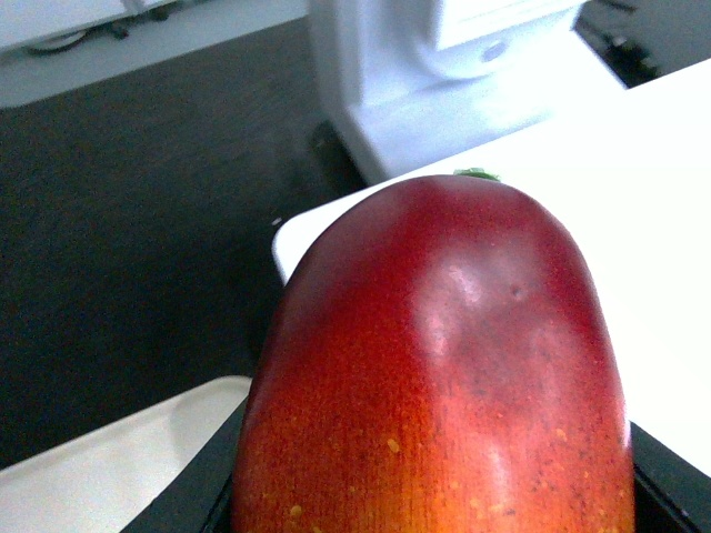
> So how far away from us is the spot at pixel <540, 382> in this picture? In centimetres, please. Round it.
Somewhere near 6 centimetres.
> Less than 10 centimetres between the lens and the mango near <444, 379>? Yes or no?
yes
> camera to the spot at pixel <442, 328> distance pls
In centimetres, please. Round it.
The spot at pixel <442, 328> sits about 6 centimetres away.
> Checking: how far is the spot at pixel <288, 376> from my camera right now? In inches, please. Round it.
3 inches.
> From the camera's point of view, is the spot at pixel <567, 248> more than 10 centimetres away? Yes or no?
no
